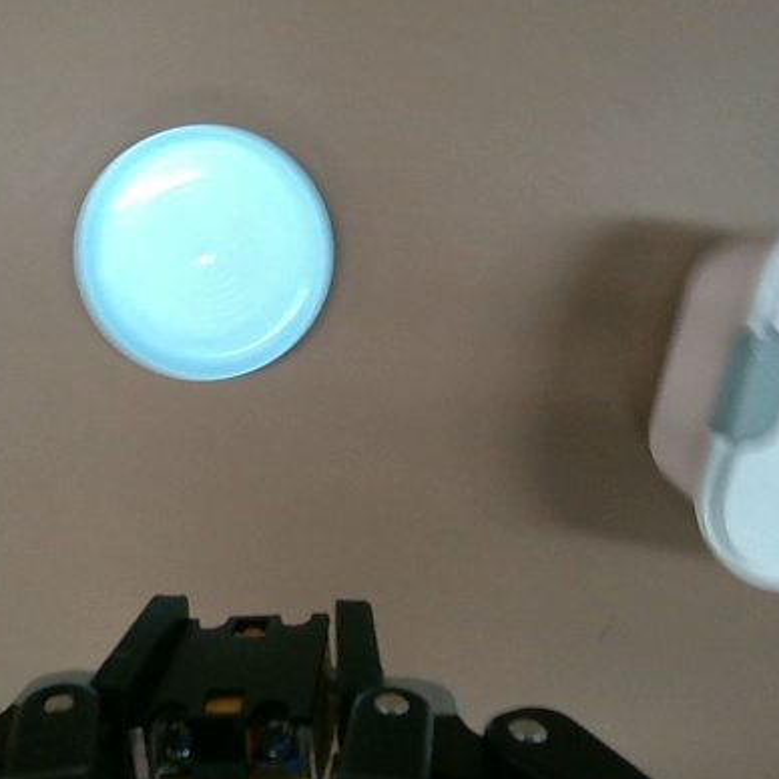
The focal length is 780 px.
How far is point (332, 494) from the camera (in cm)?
63.2
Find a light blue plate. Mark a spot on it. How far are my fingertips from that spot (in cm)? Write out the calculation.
Where the fingertips would meet: at (254, 668), depth ≈ 16.4 cm
Light blue plate: at (205, 233), depth ≈ 58.5 cm
Forward = object depth - fingertip depth = 58.5 - 16.4 = 42.1 cm
Right of the fingertips ≈ -6.3 cm
Down from the fingertips ≈ -16.8 cm
Distance = √(forward² + right² + down²) = √(42.1² + (-6.3)² + (-16.8)²) = 45.8 cm
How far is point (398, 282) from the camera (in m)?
0.598
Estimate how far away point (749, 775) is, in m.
0.686
